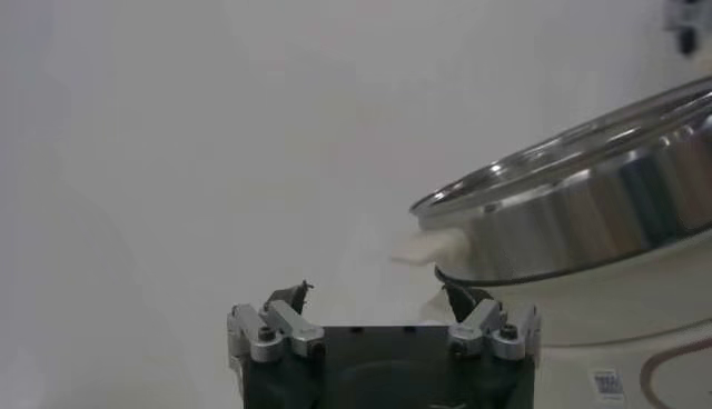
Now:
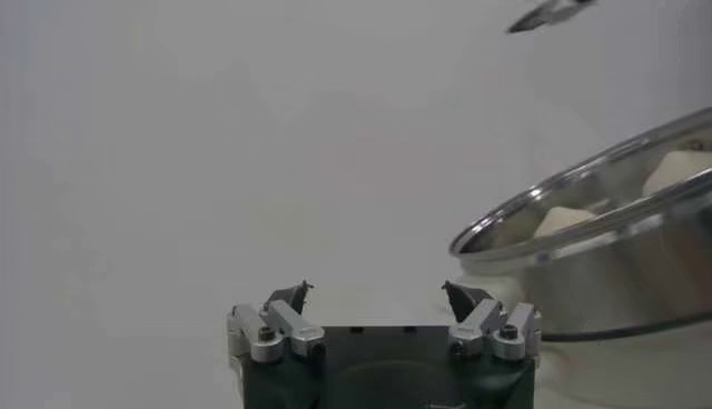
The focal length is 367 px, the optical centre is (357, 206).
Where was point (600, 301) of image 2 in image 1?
[534, 248]
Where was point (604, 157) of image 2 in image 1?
[559, 138]
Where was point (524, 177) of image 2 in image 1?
[488, 160]
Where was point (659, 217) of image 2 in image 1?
[587, 172]
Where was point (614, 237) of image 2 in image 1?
[550, 189]
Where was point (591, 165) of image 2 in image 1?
[547, 145]
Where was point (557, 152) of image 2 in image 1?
[521, 140]
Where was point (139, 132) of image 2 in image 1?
[108, 83]
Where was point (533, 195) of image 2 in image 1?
[493, 170]
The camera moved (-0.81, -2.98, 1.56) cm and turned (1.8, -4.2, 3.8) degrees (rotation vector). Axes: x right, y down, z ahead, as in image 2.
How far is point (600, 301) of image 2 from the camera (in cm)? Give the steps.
In image 1: (534, 248)
Lens distortion: small
With the camera's turn undone = (534, 248) rotated by (-1.8, 4.2, -3.8) degrees = (572, 248)
Disparity in y = 248 − 301 = -53 px
Pixels from centre = 248 − 206 = 42 px
Depth = (focal length × move down − pixels from centre × move ahead) / disparity = (367 × (-2.98) − 42 × 1.56) / (-53) = (-1093.66 − 65.52) / (-53) = -1159.18 / (-53) = 21.9 cm
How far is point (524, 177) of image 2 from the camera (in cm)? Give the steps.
In image 1: (488, 160)
Lens distortion: small
With the camera's turn undone = (488, 160) rotated by (-1.8, 4.2, -3.8) degrees = (516, 161)
Disparity in y = 161 − 177 = -16 px
Pixels from centre = 161 − 206 = -45 px
Depth = (focal length × move down − pixels from centre × move ahead) / disparity = (367 × (-2.98) − (-45) × 1.56) / (-16) = (-1093.66 − (-70.2)) / (-16) = -1023.46 / (-16) = 64.0 cm
